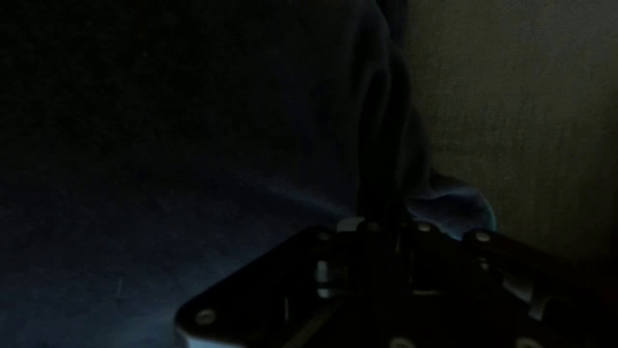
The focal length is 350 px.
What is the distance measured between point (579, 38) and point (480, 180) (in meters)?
0.18

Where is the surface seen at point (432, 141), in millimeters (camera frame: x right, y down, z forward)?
(142, -40, 416)

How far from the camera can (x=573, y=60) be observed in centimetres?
38.1

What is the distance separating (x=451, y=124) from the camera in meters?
0.41

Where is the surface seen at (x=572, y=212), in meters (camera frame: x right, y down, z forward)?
(0.289, 0.041, 0.392)

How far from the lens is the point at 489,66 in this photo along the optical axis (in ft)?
1.30

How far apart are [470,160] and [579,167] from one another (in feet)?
0.37

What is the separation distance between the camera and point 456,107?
40.8 centimetres

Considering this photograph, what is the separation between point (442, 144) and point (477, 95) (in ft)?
0.22

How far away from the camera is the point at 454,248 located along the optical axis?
0.11m

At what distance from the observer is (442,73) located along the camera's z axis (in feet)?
1.34

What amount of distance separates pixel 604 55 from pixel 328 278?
427mm

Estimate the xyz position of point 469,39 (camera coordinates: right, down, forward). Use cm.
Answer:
(17.8, -15.3, 39.9)

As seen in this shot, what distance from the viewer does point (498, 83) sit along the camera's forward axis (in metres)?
0.40

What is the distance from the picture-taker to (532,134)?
395 mm

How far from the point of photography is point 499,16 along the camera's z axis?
1.284 ft

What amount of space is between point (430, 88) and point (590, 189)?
20.5 centimetres

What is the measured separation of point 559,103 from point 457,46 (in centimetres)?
12.5
